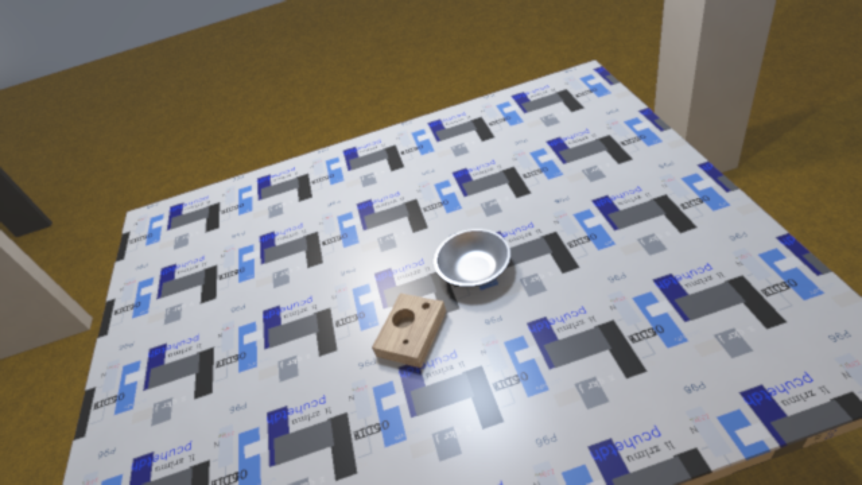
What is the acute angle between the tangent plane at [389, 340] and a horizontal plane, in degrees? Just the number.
0
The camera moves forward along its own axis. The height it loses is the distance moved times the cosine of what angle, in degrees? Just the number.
46
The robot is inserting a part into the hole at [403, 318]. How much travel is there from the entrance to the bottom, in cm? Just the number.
2.1
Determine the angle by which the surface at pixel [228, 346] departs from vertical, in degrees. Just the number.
90
